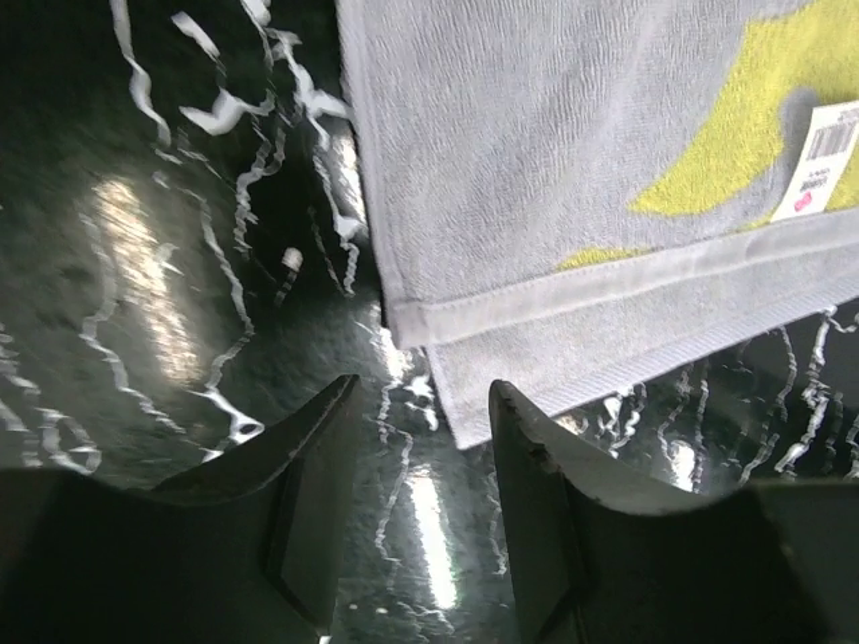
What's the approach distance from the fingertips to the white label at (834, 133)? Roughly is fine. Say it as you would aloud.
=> eleven centimetres
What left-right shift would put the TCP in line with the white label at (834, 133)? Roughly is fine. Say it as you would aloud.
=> right sixteen centimetres
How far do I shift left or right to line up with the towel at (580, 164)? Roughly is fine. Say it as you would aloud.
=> right six centimetres
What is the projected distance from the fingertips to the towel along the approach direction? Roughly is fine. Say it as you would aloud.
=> nine centimetres
